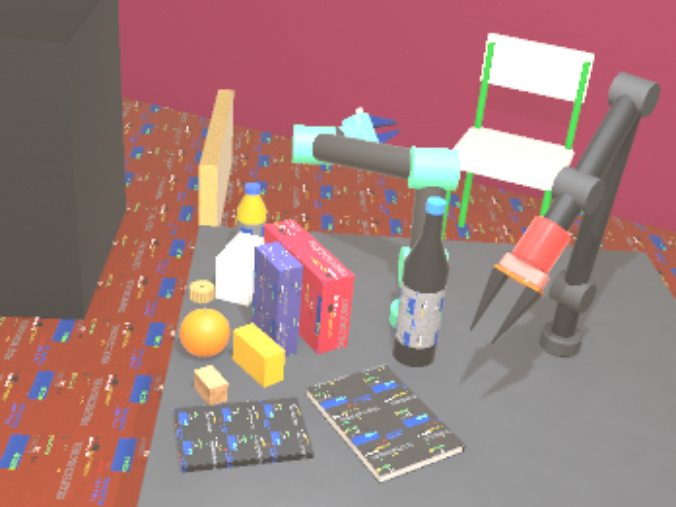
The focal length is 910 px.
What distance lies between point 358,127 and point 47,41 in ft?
4.069

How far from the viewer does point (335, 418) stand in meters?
1.403

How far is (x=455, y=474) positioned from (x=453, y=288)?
0.536 meters

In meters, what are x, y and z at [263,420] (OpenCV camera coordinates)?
(-0.114, 0.255, 1.393)

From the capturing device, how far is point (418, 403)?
4.761 feet

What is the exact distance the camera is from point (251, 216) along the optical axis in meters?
1.742

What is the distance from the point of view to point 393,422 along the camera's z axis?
1405 millimetres

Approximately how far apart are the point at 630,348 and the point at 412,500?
0.604 m

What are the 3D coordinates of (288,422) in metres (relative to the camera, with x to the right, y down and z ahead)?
(-0.076, 0.259, 1.393)

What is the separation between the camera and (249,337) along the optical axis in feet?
4.917

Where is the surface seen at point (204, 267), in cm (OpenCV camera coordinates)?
(-26.0, 2.7, 179.6)

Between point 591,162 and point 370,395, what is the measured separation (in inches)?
19.98

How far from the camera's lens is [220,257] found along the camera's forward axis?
5.449ft

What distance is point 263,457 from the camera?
132.2cm

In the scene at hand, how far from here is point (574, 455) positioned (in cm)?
139.1

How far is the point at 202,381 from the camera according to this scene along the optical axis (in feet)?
4.688

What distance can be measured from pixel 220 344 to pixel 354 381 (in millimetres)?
230
